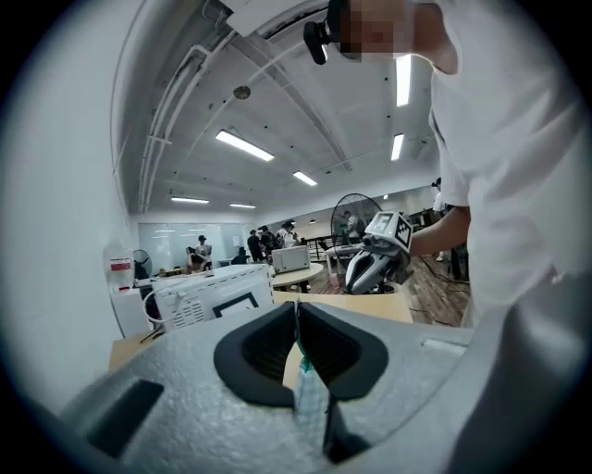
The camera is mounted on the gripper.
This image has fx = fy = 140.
I'd like the distance from the camera to pixel (413,194). Use m. Number only. 4.08
I'd like the distance from the camera to pixel (345,143). Use m. Number only. 3.48
I'd like the distance from the camera to pixel (379,135). Use m. Number only. 3.02
I'd like the distance from the camera to pixel (230,281). Use m. Number only. 0.47
I'd like the distance from the camera to pixel (273,148). Use m. Number only. 3.54
